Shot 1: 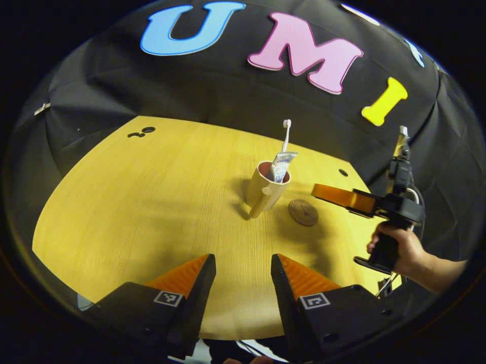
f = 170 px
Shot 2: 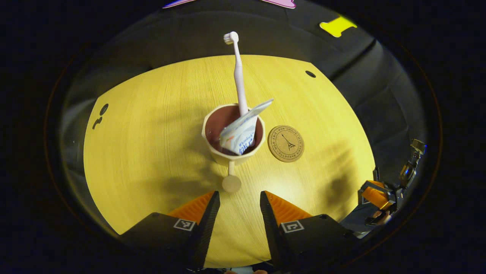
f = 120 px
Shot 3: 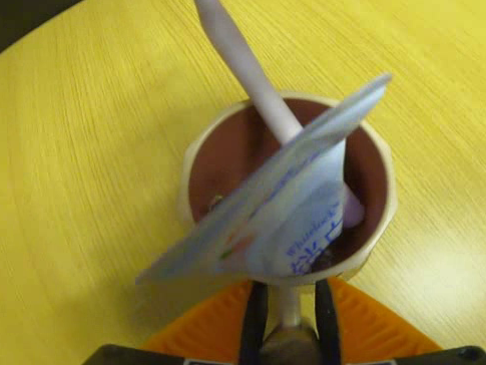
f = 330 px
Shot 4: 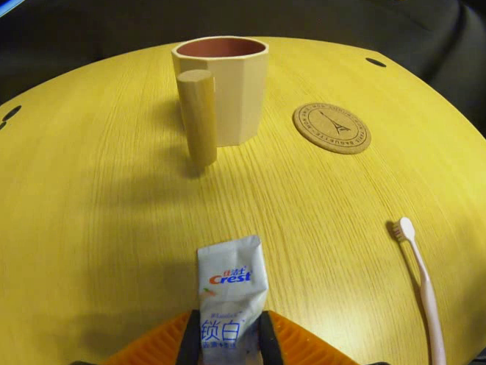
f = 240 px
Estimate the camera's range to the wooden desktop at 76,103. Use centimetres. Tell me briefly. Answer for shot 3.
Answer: About 27.5 cm from the camera.
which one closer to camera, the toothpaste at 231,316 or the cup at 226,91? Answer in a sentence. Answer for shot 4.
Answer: That would be the toothpaste.
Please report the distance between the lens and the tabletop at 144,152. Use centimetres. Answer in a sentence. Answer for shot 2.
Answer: It's roughly 20.1 cm from the lens.
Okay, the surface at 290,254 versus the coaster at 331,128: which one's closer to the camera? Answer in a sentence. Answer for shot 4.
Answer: That's the surface at 290,254.
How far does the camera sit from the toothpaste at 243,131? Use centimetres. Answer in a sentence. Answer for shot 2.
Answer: Its depth is about 11.2 cm.
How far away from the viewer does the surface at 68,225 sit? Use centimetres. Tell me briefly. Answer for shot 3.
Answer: Roughly 23.4 cm from the viewpoint.
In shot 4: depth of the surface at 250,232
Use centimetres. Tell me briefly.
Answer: About 16.4 cm.
